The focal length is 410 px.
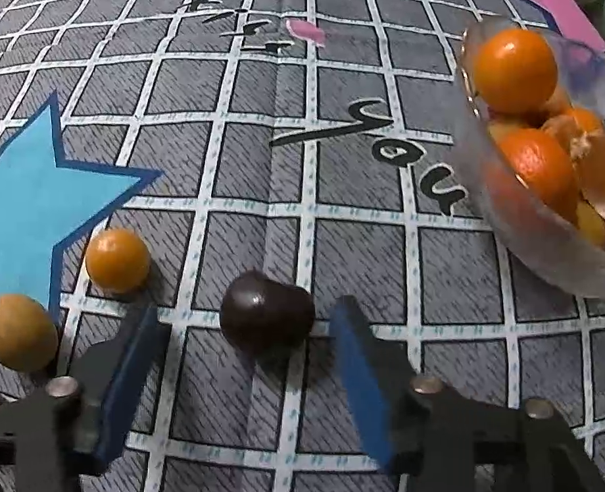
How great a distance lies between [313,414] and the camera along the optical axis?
0.385ft

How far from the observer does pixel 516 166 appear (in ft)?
0.377

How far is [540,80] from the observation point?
0.418 feet

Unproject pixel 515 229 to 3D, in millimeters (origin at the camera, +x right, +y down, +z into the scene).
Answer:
(72, -4, 122)

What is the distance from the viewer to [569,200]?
11.5 centimetres

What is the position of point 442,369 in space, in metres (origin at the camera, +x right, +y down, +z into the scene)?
(0.048, 0.042, 0.126)

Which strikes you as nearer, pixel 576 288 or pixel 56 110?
pixel 576 288

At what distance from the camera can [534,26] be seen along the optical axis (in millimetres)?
230

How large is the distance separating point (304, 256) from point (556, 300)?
4.10 inches

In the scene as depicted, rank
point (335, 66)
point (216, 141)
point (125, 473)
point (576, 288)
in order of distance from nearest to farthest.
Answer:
point (125, 473) < point (576, 288) < point (216, 141) < point (335, 66)

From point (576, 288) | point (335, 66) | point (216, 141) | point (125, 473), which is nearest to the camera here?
point (125, 473)

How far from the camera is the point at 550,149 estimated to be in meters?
0.113

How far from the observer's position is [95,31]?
194mm

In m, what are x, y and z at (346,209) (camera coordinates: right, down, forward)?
(0.017, -0.013, 0.150)

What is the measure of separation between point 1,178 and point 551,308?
0.242 m

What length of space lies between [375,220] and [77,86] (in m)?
0.160

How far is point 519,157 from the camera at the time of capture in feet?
0.378

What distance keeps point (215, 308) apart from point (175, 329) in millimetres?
15

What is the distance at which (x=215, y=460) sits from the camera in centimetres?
10.8

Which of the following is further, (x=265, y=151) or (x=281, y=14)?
(x=281, y=14)

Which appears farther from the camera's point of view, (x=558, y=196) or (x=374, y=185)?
(x=374, y=185)

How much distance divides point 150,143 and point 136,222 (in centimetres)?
3.9

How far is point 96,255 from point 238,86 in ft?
0.337
